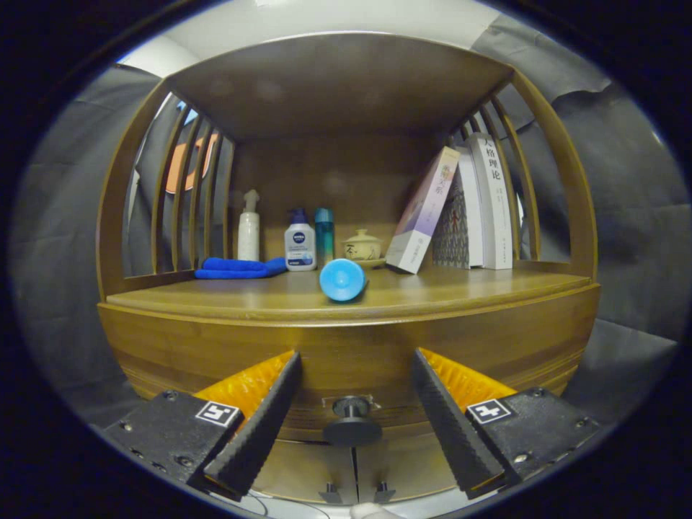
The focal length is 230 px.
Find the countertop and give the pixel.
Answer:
[465,289]

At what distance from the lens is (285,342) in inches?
5.28

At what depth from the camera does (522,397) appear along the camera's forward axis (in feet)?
0.179

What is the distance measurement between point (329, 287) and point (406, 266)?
0.594 ft

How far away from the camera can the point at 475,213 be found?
32.4cm

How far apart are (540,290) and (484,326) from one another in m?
0.070

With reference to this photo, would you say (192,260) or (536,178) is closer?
(192,260)

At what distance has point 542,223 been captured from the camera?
60.8 cm

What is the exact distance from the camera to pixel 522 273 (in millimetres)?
231

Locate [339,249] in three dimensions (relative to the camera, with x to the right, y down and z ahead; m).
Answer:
(-0.015, -0.024, 0.488)

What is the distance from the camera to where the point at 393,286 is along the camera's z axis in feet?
0.725

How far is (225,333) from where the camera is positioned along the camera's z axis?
0.133 metres

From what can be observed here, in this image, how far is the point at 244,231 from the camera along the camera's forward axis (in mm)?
438

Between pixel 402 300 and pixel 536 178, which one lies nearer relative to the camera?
pixel 402 300

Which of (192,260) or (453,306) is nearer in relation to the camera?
(453,306)

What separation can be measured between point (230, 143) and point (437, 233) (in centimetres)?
53.7

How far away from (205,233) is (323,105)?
1.182ft

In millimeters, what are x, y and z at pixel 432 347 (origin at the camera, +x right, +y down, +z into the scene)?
(56, 67, 135)
